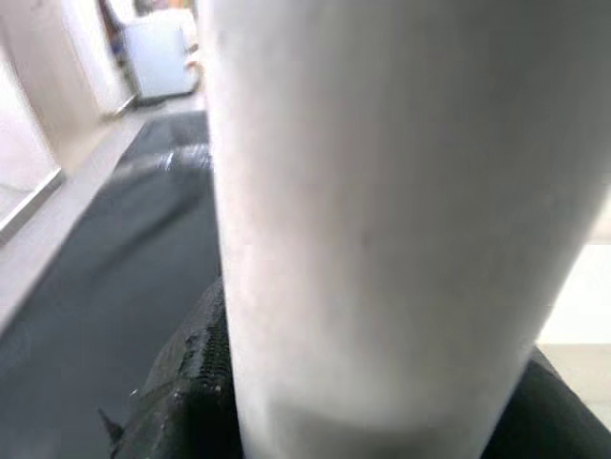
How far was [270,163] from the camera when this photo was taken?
0.074 m

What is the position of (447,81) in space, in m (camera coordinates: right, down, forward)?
(0.021, -0.023, 0.063)

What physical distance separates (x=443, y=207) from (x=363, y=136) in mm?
19

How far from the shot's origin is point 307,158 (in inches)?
2.76

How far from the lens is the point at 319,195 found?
72 mm

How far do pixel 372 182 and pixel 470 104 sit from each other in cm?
2.0

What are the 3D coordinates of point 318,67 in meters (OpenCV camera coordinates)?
(0.001, -0.027, 0.065)

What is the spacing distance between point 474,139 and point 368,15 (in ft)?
0.085

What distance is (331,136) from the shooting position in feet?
0.223

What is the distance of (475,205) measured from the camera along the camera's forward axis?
6.9 centimetres

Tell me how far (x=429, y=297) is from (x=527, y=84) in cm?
4.0

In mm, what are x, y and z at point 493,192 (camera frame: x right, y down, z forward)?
(31, -6, 68)

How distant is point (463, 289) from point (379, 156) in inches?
1.18

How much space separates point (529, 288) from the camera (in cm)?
7.8

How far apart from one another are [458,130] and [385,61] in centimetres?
1.6

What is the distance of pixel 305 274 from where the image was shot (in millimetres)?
78

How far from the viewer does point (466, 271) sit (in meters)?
0.073

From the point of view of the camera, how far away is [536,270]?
0.077m
